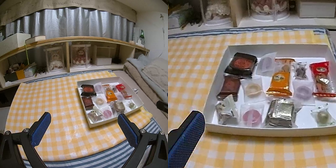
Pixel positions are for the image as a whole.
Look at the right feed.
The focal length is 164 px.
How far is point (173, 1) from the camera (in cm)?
83.0
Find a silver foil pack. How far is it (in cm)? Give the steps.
Location: (282, 113)
Edge pixels: (268, 111), (295, 114)
Span in the image = √((295 - 268)² + (114 - 111)²) = 27 px
True span ≈ 5.7 cm
Distance from the camera = focal length · true span / span in the image = 164 · 5.7 / 27 = 34.6 cm
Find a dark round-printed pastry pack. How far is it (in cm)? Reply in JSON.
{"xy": [240, 63], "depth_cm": 45.3}
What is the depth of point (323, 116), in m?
0.329
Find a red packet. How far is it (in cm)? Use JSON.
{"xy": [322, 77], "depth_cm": 40.6}
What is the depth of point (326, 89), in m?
0.380
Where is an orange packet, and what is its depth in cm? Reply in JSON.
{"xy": [280, 80], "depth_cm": 40.5}
